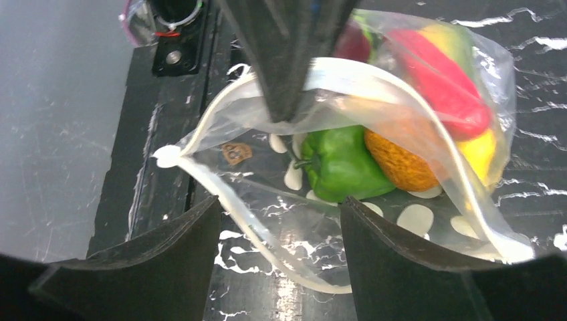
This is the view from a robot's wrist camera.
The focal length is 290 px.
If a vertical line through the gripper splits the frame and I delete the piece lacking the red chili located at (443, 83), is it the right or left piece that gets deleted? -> Left
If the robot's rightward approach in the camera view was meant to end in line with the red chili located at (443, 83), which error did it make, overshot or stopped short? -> Stopped short
